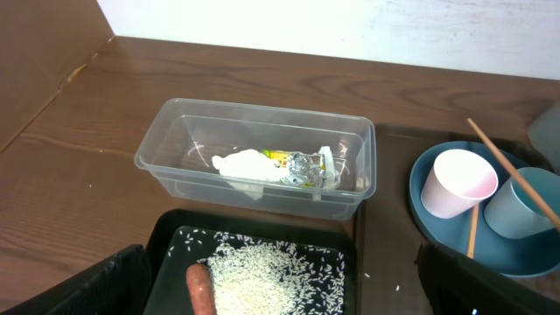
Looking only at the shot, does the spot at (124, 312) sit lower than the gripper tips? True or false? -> True.
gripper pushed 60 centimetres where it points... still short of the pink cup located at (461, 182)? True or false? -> False
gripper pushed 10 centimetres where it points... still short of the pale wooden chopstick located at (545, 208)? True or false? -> True
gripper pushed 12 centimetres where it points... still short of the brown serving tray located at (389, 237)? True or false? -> True
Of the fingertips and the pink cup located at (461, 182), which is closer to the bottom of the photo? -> The fingertips are closer to the bottom edge than the pink cup located at (461, 182).
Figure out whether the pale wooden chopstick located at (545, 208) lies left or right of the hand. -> I'd say right.
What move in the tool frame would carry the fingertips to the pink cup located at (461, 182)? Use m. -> Measured from the fingertips in gripper coordinates, the pink cup located at (461, 182) lies 0.246 metres to the right, 0.128 metres down and 0.263 metres forward.
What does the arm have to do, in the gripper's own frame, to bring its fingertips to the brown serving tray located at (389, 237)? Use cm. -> The TCP reaches the brown serving tray located at (389, 237) after a tool-frame translation of 15.3 centimetres to the right, 20.7 centimetres down and 24.2 centimetres forward.
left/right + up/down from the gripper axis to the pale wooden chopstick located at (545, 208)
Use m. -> Move the gripper 0.305 metres to the right and 0.124 metres down.
